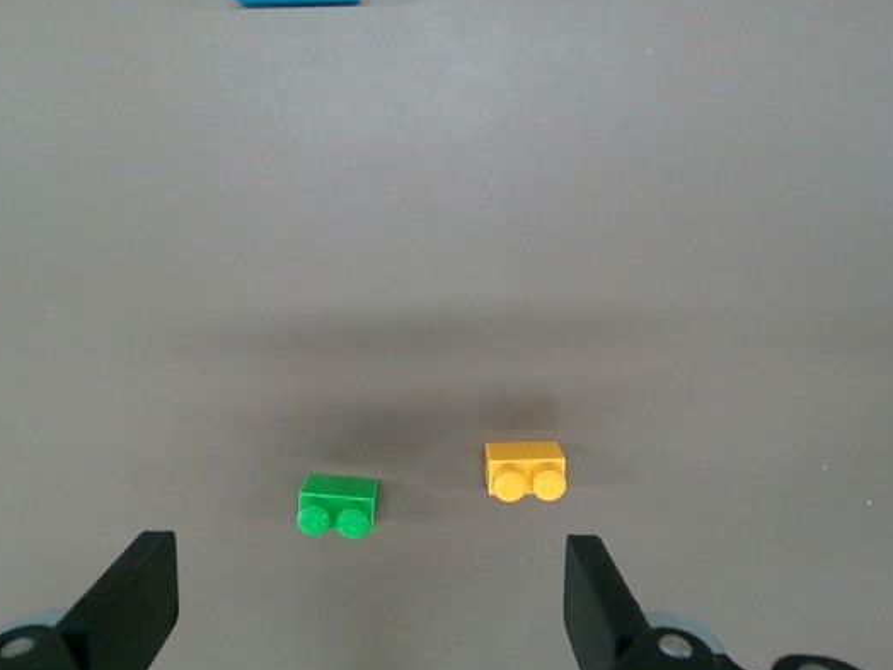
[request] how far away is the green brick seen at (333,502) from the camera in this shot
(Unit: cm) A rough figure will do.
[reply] 54 centimeters
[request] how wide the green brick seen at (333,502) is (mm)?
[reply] 61 millimeters
